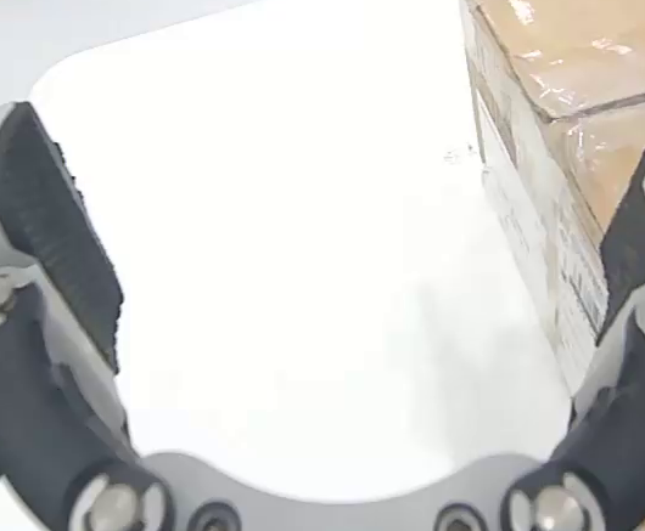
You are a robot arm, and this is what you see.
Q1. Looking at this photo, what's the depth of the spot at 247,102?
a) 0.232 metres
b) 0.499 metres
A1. b

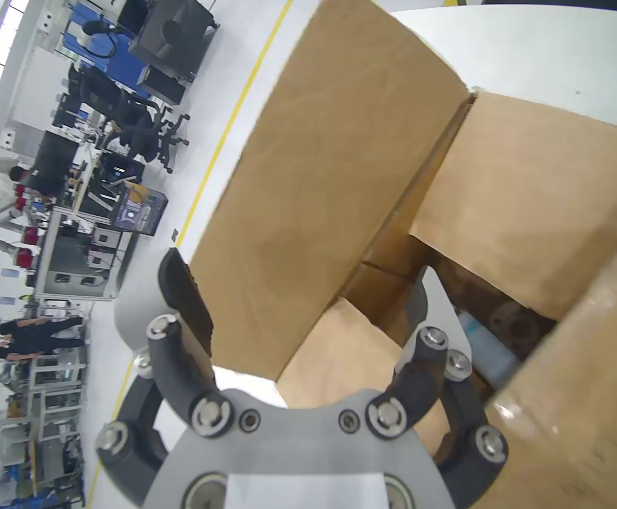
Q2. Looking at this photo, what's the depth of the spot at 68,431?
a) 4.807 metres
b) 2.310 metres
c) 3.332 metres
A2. c

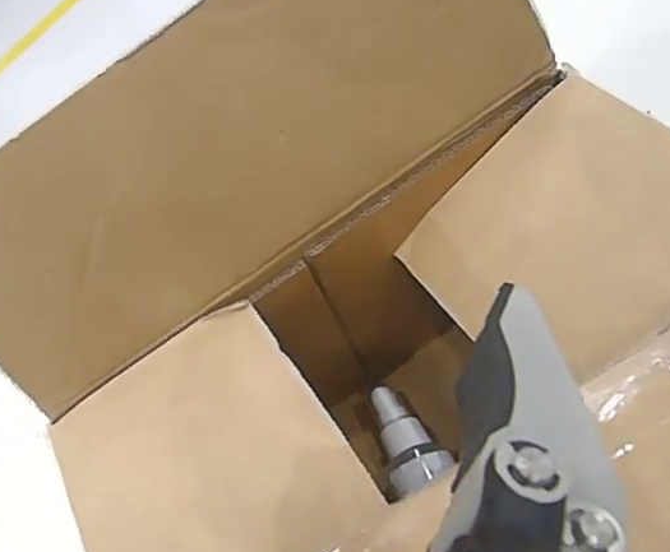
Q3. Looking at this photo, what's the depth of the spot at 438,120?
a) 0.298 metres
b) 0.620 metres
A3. a

